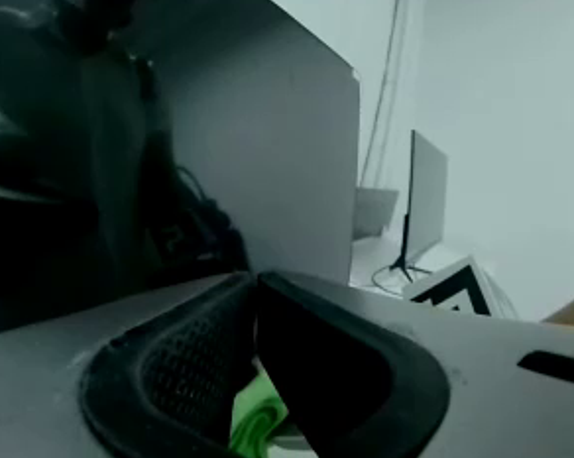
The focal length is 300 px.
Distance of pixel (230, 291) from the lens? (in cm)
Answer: Roughly 10.8 centimeters.
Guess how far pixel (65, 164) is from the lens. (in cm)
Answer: I'd say 11.4 centimeters.
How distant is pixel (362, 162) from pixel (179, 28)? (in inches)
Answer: My estimate is 57.4 inches.
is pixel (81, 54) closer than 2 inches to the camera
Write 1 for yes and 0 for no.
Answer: 0
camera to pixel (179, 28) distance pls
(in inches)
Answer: Approximately 5.5 inches.
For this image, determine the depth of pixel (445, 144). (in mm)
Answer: 1557 millimeters.
